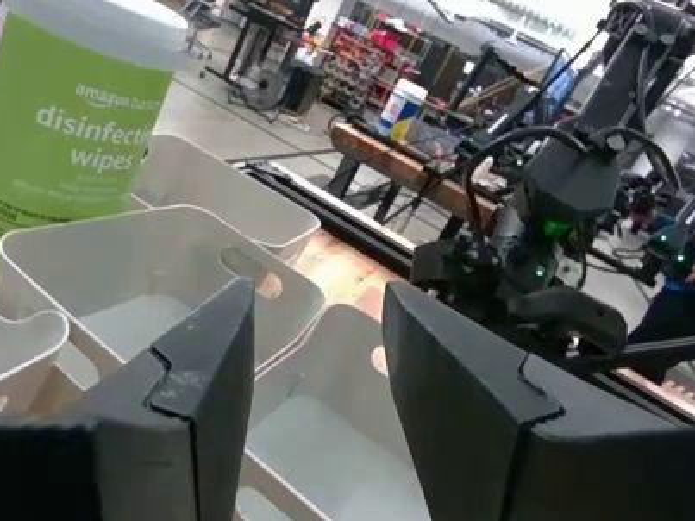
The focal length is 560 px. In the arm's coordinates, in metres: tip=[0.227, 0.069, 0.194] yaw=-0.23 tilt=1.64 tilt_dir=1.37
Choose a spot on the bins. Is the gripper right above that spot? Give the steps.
Bins: at (313, 406)
Spot straight below the gripper: below the picture
Gap right in the picture ≈ 0.100 m
Gap up in the picture ≈ 0.256 m
Picture right, in the arm's axes = (cos(yaw), sin(yaw)) = (cos(-0.23), sin(-0.23)) = (0.974, -0.228)
Picture up, in the arm's axes = (-sin(yaw), cos(yaw)) = (0.228, 0.974)
Move = gap right × picture right + gap up × picture up = 0.100 × (0.974, -0.228) + 0.256 × (0.228, 0.974) = (0.156, 0.227) m
Goal = tip + move = (0.227, 0.069) + (0.156, 0.227) = (0.383, 0.296) m
Distance to move = √(0.156² + 0.227²) = 0.275 m
Lined up (within 0.02 m)? 0.275 ≥ 0.02, so no
